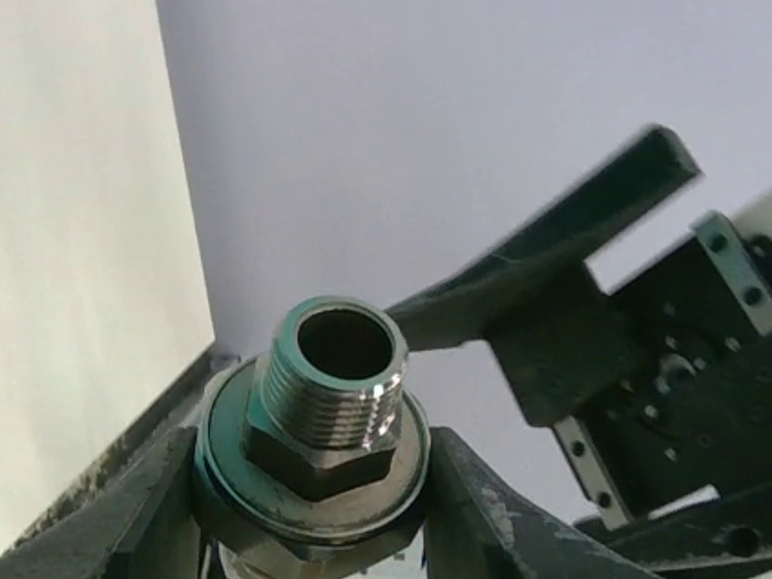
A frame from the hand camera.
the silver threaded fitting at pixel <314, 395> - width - 0.8 inches.
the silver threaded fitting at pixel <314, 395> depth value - 4.4 inches.
